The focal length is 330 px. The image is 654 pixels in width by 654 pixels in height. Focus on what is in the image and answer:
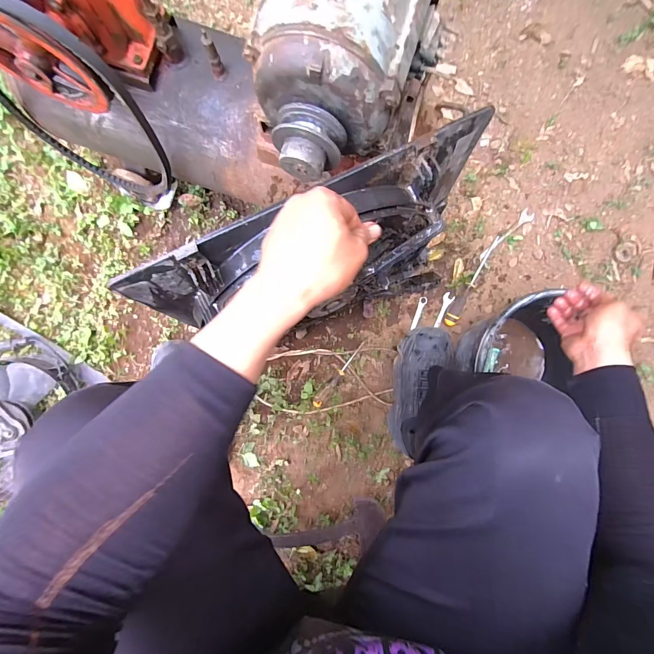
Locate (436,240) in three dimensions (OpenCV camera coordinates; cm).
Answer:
(25.4, -20.1, 77.1)

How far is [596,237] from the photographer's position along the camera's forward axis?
77.1 centimetres

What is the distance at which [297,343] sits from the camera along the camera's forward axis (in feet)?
2.487

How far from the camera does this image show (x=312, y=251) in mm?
257

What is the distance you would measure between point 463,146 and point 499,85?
1.810 feet

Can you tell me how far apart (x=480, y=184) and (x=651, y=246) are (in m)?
0.420

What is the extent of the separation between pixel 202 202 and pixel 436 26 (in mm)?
572

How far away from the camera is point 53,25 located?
0.318 meters

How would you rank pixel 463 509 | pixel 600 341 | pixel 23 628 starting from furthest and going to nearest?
pixel 600 341, pixel 463 509, pixel 23 628

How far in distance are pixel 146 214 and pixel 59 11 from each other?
0.414 metres

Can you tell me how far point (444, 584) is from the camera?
0.960ft

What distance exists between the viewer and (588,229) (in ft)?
2.501

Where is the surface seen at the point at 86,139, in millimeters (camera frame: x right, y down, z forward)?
(-404, -315, 556)

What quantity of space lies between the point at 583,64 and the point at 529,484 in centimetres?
98.2

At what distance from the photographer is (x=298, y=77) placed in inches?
11.47

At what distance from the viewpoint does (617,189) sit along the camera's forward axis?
2.536 feet

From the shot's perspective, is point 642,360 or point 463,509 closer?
point 463,509

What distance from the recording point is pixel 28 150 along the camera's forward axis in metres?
0.716

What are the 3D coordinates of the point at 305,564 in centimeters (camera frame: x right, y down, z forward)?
(-4.9, 52.8, 73.5)

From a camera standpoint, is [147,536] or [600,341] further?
[600,341]

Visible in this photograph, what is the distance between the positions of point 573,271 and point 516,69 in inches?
19.12

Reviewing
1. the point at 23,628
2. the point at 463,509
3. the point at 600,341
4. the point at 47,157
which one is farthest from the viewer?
the point at 47,157

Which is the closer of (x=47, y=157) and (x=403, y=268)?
(x=403, y=268)
